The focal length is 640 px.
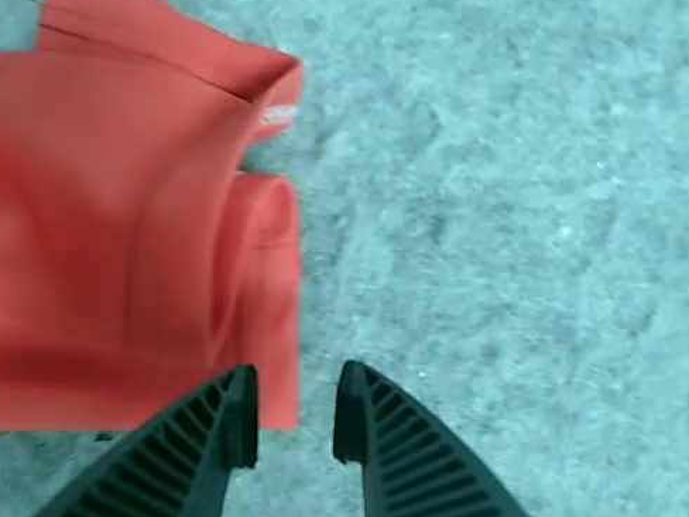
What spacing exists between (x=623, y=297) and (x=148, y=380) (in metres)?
0.135

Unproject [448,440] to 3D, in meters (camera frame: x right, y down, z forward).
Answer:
(0.017, 0.029, 0.104)

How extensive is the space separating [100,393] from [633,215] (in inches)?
6.16

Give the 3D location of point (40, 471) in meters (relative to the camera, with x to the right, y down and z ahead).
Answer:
(-0.096, 0.067, 0.199)

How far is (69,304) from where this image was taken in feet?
0.495

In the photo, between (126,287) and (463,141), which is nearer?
(126,287)

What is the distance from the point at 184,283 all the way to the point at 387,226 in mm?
76

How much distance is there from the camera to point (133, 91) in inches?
6.42

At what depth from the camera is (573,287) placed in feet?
0.633

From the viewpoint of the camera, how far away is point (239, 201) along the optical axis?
0.515 feet

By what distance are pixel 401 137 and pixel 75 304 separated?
0.112 meters

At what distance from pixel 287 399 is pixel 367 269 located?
51 millimetres

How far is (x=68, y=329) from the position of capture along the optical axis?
5.91 inches

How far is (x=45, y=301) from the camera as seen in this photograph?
0.492 ft

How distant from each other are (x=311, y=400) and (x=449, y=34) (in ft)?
0.413

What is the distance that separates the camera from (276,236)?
173 millimetres

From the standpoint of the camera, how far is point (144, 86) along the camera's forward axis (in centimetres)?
16.5

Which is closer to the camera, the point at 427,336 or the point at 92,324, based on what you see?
the point at 92,324

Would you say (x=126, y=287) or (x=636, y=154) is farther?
(x=636, y=154)

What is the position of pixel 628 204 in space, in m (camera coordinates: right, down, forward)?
(0.084, -0.016, 0.195)

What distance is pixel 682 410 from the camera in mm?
183
